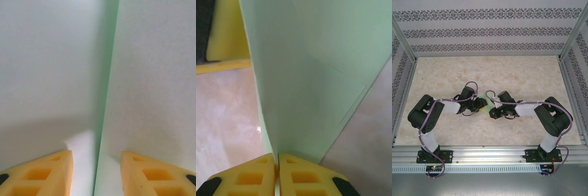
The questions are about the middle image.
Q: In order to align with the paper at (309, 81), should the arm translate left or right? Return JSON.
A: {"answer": "right"}
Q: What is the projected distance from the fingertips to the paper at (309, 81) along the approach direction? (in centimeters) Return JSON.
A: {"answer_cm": 1.7}
